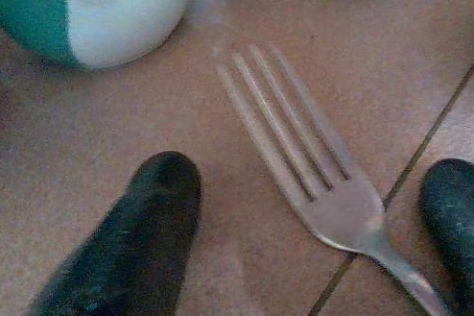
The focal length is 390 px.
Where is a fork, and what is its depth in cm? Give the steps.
Pixel: (330, 192)
Opposite edges: (314, 235), (376, 192)
Size in pixels = √((376 − 314)² + (235 − 192)²) = 75 px
Real size ≈ 2.1 cm
Depth = focal length × real size / size in pixels = 390 × 2.1 / 75 = 10.9 cm
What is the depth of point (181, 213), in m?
0.086
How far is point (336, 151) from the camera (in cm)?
11.7
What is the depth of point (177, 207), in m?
0.085
